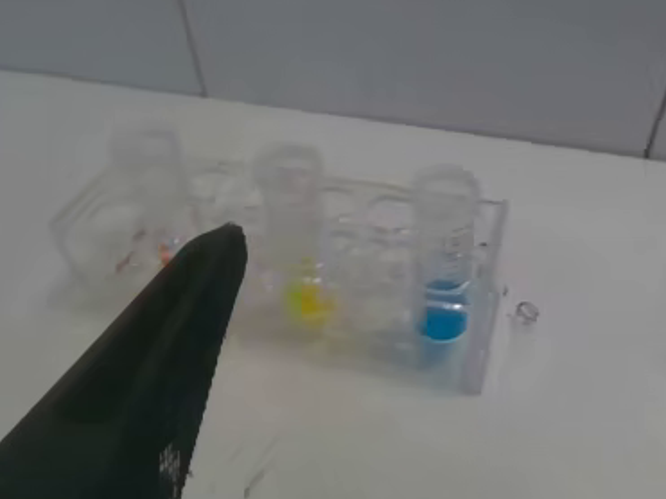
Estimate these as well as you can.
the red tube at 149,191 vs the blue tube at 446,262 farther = the red tube
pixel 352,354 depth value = 33.7 cm
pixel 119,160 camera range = 49.9 cm
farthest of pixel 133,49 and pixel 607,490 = pixel 133,49
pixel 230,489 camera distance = 28.6 cm
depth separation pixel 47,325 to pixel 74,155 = 13.8 cm
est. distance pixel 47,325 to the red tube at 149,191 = 13.2 cm
